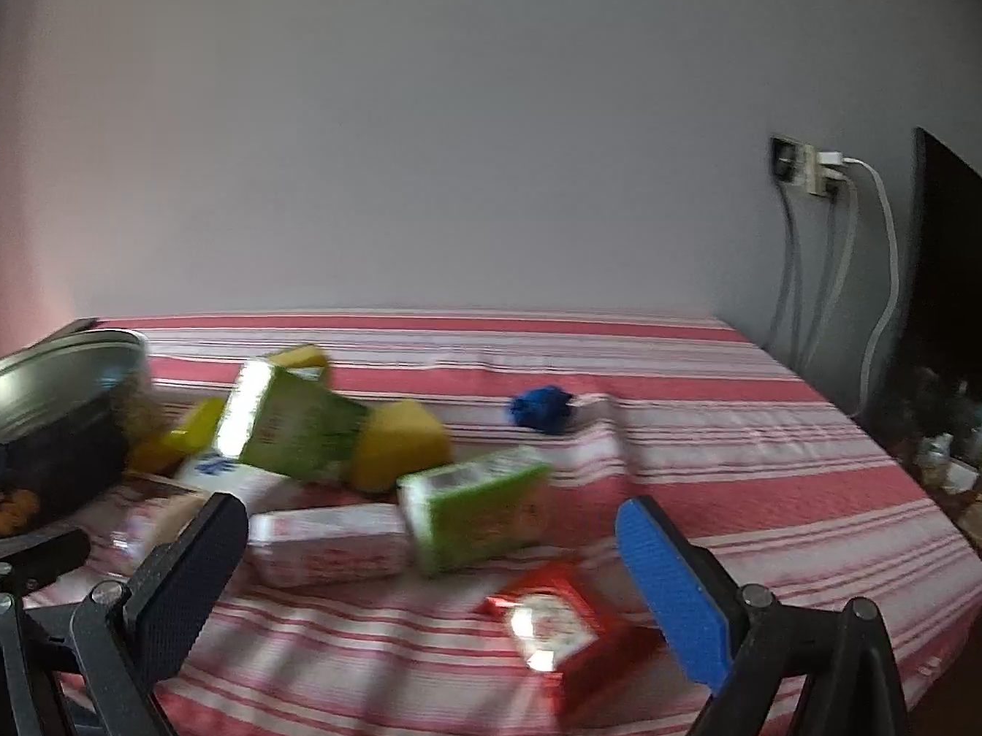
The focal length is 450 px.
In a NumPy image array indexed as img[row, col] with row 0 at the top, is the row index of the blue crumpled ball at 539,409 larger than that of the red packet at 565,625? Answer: No.
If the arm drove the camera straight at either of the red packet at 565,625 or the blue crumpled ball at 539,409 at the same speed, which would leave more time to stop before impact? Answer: The blue crumpled ball.
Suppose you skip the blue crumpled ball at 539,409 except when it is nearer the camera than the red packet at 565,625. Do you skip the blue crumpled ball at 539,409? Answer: Yes.
